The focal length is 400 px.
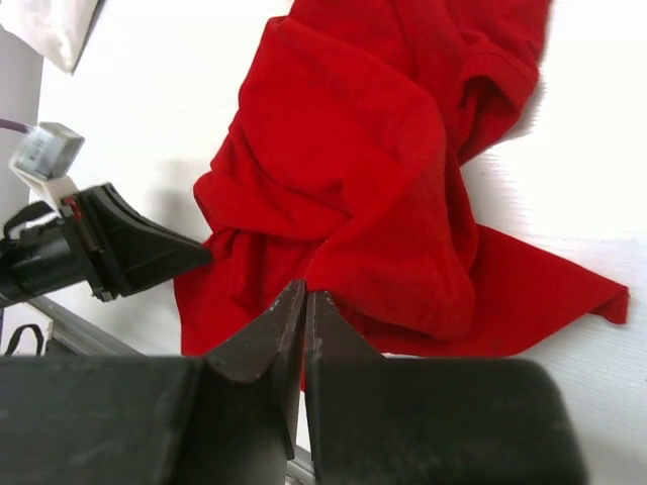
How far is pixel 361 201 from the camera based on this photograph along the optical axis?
0.902ft

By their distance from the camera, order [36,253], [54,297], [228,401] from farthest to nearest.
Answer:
1. [54,297]
2. [36,253]
3. [228,401]

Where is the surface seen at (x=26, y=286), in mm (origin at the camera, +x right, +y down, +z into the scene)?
(-259, 33, 341)

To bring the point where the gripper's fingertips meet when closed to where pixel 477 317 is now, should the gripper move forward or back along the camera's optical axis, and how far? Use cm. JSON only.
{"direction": "forward", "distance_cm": 9.7}

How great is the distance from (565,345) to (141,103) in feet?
1.678

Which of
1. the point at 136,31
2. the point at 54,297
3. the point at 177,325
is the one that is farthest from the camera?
the point at 54,297

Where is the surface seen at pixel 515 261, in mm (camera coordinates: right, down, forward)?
(115, 8, 236)

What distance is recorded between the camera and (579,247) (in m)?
0.222

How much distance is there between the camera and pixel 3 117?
648 millimetres

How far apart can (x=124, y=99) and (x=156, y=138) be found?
0.099 metres

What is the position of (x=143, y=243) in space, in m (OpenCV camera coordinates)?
(-0.157, -0.005, 0.342)

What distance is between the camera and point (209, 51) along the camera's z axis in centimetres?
41.8

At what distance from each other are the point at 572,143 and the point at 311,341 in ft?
0.708

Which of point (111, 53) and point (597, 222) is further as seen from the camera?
point (111, 53)

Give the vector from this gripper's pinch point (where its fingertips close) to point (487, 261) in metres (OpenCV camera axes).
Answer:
(0.108, -0.009, 0.096)

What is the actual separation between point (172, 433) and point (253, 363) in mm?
43

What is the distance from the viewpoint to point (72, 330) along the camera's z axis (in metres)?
0.573

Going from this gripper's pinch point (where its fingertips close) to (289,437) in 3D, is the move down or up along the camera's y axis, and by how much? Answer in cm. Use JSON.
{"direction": "down", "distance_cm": 2.6}

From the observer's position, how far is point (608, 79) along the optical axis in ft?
0.712

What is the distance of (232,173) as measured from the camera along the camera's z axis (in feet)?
1.143

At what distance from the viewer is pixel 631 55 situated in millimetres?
212

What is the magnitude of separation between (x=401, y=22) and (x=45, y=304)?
0.671 meters

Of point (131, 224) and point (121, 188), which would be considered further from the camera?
point (121, 188)

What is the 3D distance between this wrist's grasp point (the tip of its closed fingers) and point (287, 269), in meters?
0.188

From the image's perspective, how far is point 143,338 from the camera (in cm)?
47.2

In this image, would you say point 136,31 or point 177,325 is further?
point 136,31
